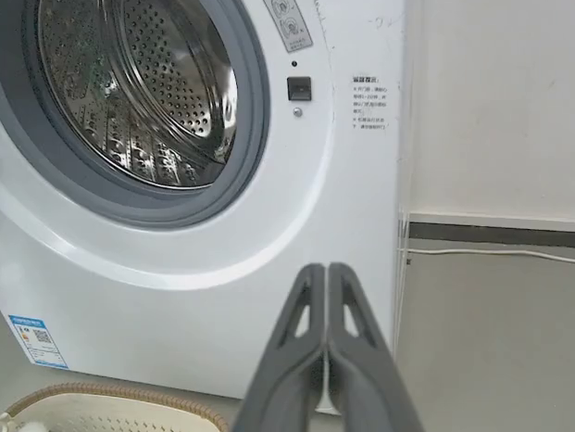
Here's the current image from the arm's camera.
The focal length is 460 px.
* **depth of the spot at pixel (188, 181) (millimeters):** 592
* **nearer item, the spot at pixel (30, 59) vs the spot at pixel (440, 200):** spot at pixel (30, 59)
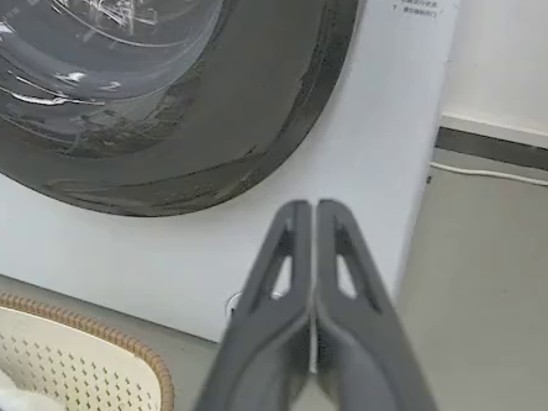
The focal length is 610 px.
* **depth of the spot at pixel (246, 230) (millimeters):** 576
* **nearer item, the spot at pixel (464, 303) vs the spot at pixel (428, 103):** spot at pixel (428, 103)
